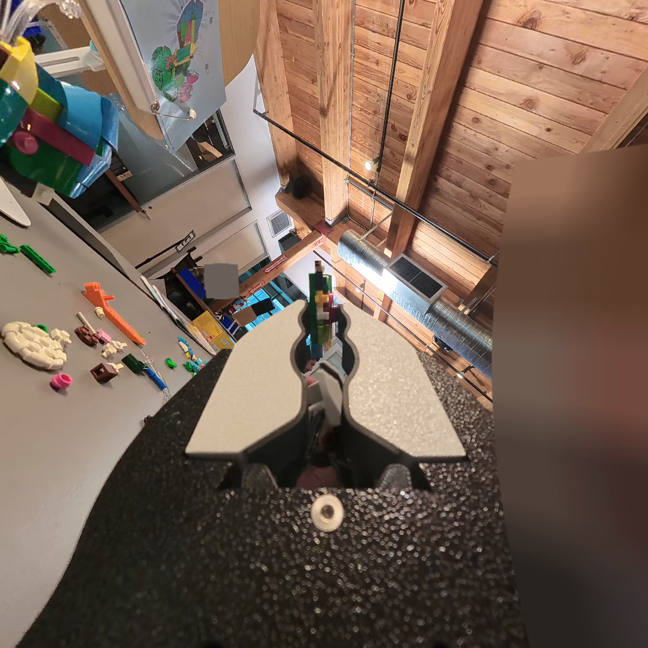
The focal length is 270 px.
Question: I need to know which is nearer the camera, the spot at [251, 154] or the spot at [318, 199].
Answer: The spot at [251, 154].

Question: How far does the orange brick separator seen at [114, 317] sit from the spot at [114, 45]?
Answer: 0.24m.

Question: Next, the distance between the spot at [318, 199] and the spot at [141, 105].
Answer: 5.03m.

